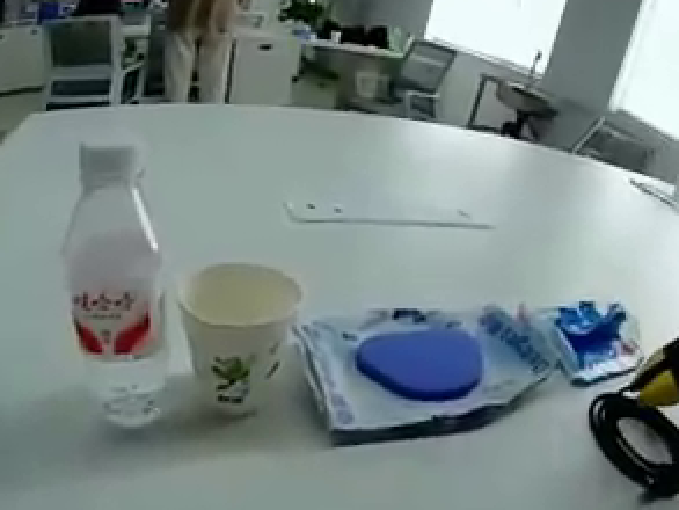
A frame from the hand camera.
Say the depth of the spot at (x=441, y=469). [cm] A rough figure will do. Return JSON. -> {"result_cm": 29}
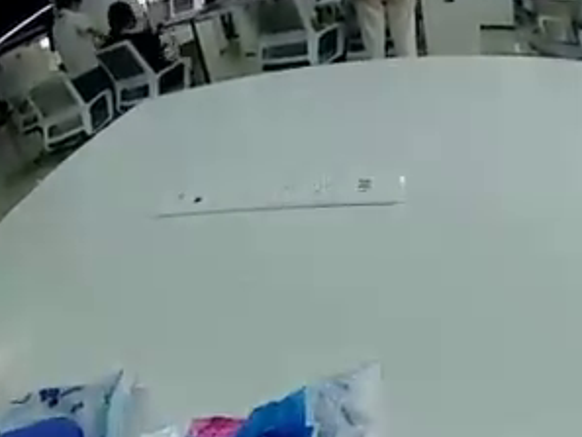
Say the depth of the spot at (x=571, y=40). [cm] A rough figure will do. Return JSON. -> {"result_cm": 232}
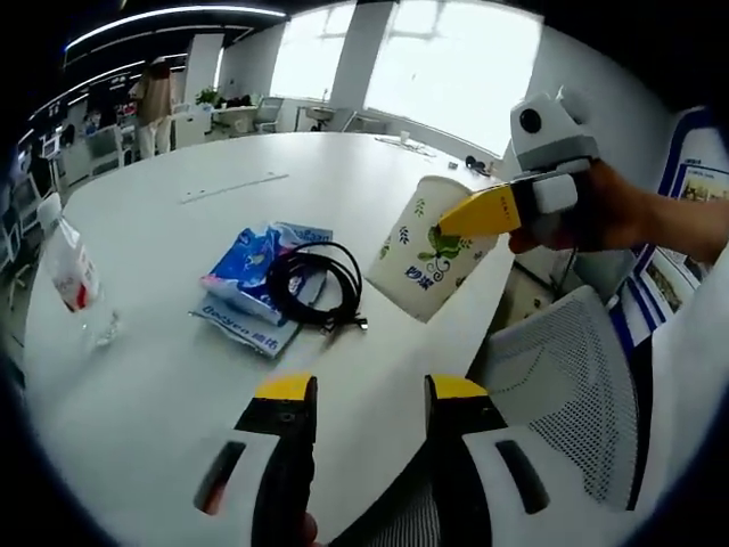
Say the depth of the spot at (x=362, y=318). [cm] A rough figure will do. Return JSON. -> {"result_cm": 26}
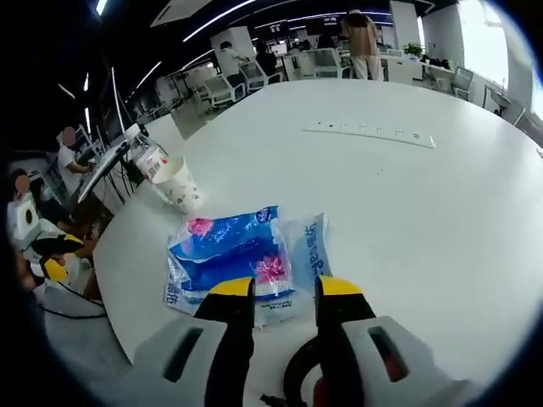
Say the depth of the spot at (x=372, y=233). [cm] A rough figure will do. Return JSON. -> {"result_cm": 18}
